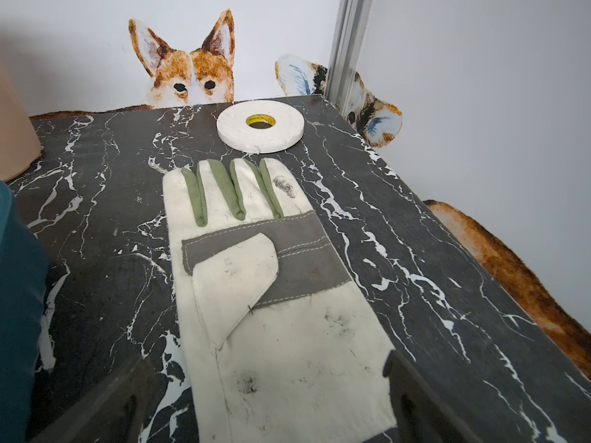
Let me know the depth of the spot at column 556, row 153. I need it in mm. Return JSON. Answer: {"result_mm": 225}
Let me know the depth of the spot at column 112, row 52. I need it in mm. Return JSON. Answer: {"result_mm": 323}
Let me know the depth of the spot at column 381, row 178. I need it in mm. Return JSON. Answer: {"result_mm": 307}
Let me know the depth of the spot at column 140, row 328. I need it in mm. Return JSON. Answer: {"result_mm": 162}
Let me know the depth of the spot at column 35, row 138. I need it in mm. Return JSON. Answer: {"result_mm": 252}
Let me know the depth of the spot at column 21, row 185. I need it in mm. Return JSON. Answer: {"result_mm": 231}
